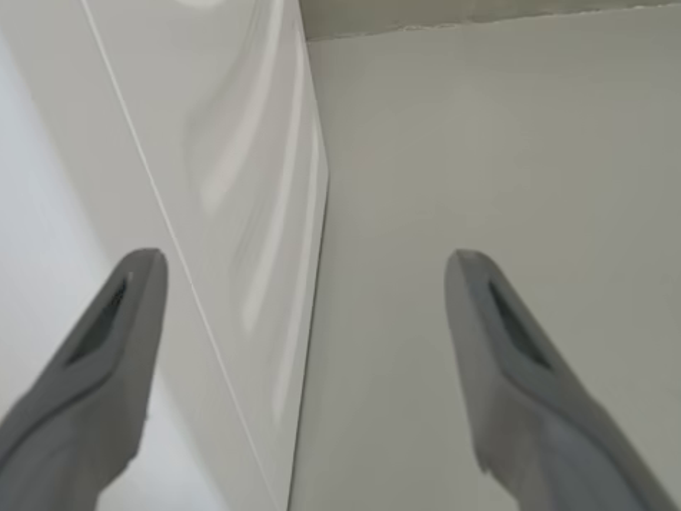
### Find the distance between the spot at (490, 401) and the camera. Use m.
~0.085 metres.

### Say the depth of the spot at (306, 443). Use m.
~0.551 metres.

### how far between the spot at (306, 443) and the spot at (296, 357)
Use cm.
~6.3 centimetres.

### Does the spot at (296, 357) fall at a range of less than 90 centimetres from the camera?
Yes.

